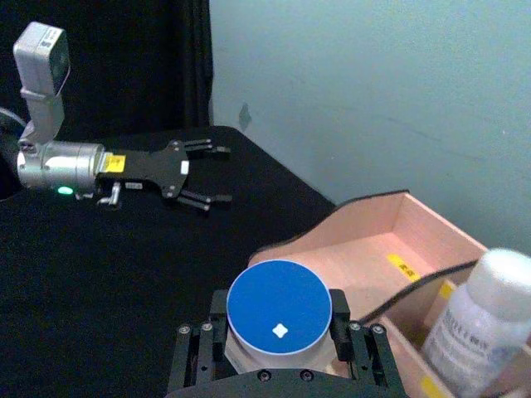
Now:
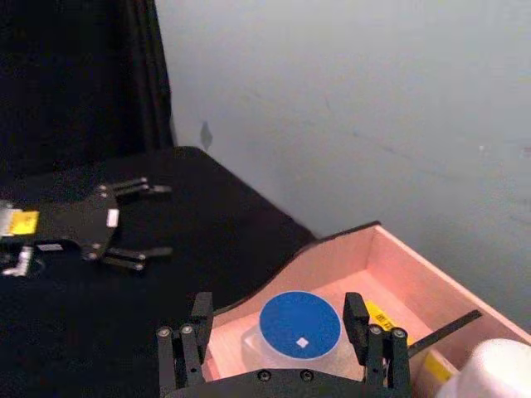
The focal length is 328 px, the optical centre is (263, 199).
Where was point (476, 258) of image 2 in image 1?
[489, 228]
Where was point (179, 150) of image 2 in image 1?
[217, 129]
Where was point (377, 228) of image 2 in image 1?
[406, 195]
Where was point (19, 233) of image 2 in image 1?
[112, 171]
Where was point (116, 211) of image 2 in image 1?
[187, 163]
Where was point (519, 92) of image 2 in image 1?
out of view
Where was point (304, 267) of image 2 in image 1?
[343, 220]
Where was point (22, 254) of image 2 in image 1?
[114, 188]
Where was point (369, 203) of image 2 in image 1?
[397, 180]
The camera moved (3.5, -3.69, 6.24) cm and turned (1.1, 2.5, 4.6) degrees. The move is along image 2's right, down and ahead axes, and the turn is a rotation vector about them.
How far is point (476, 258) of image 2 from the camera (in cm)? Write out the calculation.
Same point in image 1: (489, 228)
Lens distortion: small
With the camera's turn undone = (489, 228) rotated by (-1.1, -2.5, -4.6) degrees = (471, 216)
Disparity in y = 216 - 258 = -42 px
Pixels from centre = 216 - 199 = 17 px
Depth = (focal length * move down - pixels from centre * move ahead) / disparity = (328 * (-3.69) - 17 * 6.24) / (-42) = (-1210.32 - 106.08) / (-42) = -1316.4 / (-42) = 31.3 cm
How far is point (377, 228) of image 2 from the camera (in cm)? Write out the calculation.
Same point in image 1: (406, 195)
Lens distortion: small
With the camera's turn undone = (406, 195) rotated by (-1.1, -2.5, -4.6) degrees = (389, 191)
Disparity in y = 191 - 228 = -37 px
Pixels from centre = 191 - 199 = -8 px
Depth = (focal length * move down - pixels from centre * move ahead) / disparity = (328 * (-3.69) - (-8) * 6.24) / (-37) = (-1210.32 - (-49.92)) / (-37) = -1160.4 / (-37) = 31.4 cm
